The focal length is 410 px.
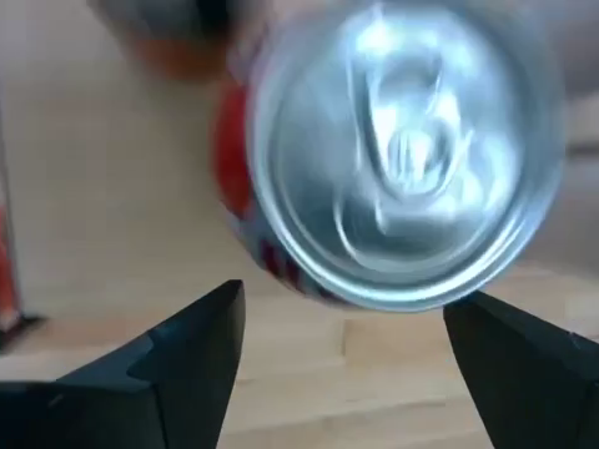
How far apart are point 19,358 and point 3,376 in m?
0.018

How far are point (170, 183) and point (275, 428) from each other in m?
0.281

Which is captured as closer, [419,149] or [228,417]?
[419,149]

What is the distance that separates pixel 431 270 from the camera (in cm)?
7.0

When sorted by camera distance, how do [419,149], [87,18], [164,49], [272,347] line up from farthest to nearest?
[272,347]
[87,18]
[164,49]
[419,149]

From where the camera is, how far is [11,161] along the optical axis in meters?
0.165

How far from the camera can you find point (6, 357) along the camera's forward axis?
314mm

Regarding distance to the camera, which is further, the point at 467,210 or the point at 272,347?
the point at 272,347

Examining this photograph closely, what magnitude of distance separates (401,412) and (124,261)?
0.320 meters

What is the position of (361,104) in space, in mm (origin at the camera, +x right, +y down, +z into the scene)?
(10, -20, 67)

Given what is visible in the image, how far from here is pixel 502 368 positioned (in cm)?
7.9

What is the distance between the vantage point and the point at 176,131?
0.577ft

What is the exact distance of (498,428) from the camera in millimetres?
81

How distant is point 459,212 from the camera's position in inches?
2.76

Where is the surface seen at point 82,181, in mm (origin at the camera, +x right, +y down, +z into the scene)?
(-91, -18, 171)

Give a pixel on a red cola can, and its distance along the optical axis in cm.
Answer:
(398, 157), 6.8 cm

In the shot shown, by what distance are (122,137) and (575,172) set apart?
19.2 cm

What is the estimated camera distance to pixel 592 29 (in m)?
0.150
